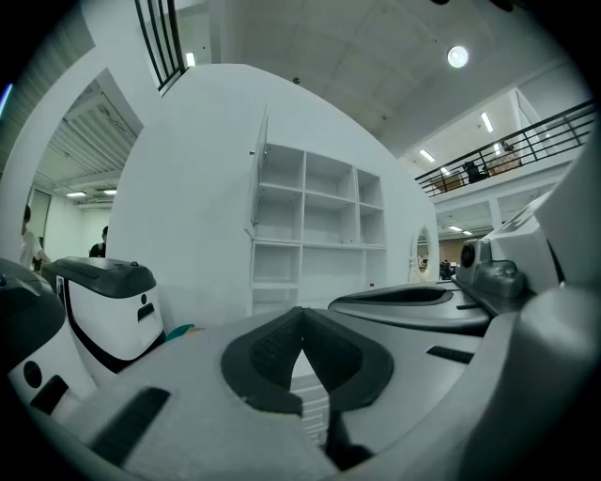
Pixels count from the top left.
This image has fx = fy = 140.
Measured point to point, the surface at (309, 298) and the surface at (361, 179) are 1.069 m apart.
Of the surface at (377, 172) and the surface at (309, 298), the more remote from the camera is the surface at (377, 172).
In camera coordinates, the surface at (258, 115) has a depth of 1.067 m.
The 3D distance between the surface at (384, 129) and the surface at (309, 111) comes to 4.191 m.
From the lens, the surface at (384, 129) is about 3.601 m away.
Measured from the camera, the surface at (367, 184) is 1.185 m away.
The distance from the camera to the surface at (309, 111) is 1.254 m.
